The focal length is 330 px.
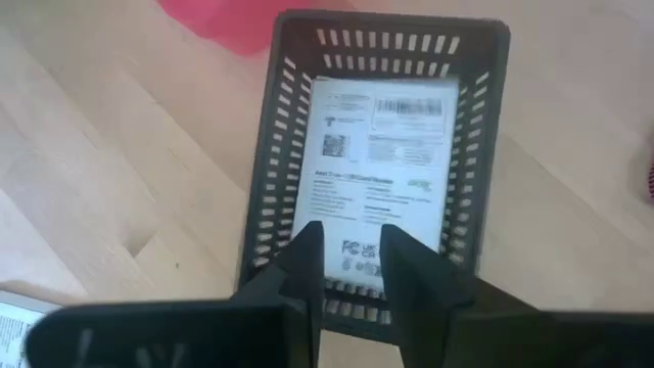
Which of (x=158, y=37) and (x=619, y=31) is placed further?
(x=158, y=37)

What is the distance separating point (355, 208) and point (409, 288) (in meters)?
0.098

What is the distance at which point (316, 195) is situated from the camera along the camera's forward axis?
0.182 m

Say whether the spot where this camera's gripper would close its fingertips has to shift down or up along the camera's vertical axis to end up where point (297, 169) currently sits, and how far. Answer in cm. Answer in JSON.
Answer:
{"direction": "up", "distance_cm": 2.6}

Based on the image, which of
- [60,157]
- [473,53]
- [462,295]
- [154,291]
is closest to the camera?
[462,295]

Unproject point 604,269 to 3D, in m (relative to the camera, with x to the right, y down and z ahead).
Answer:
(0.153, 0.048, 0.181)

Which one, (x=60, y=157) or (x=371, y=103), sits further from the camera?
(x=60, y=157)

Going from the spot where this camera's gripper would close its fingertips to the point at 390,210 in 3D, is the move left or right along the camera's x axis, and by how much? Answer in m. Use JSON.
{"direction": "right", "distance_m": 0.023}

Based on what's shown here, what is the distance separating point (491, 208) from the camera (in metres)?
0.195

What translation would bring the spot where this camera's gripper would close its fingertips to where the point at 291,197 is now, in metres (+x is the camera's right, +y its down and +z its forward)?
(-0.030, -0.010, 0.070)

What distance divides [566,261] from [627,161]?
6.4cm

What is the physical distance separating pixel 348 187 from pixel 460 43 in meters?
0.089

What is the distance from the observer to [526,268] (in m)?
0.190

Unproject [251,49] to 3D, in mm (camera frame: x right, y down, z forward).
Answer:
(-50, -88, 218)

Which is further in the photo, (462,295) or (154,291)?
(154,291)

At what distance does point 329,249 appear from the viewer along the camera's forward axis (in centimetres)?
17.9

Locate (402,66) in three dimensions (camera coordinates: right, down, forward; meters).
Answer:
(0.040, -0.062, 0.177)

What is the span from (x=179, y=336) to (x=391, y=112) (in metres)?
0.161

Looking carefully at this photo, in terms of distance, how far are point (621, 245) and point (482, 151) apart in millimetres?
106

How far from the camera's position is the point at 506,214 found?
193 millimetres

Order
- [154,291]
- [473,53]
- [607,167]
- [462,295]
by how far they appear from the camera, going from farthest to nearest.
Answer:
[154,291] → [607,167] → [473,53] → [462,295]

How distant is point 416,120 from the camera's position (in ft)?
0.577

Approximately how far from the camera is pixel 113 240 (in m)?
0.240

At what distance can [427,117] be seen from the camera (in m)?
0.175

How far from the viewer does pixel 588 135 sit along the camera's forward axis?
0.606ft

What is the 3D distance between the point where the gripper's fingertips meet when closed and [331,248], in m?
0.072

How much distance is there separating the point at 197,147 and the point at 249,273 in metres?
0.110
